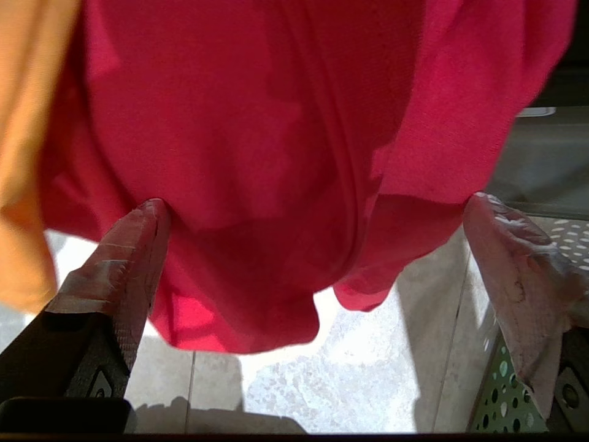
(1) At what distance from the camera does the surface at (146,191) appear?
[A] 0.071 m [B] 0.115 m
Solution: [B] 0.115 m
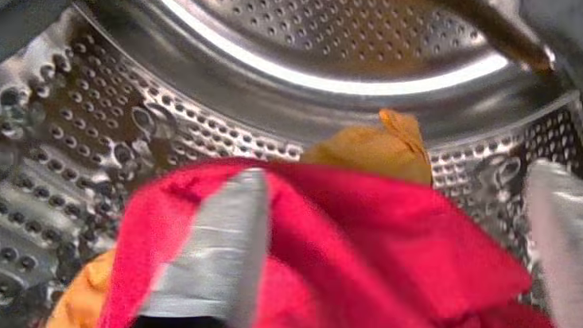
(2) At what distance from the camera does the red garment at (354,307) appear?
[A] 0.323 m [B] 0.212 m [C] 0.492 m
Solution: [B] 0.212 m
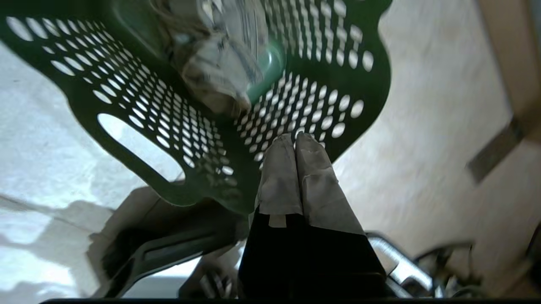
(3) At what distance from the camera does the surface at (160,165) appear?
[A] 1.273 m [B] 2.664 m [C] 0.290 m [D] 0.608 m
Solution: [D] 0.608 m
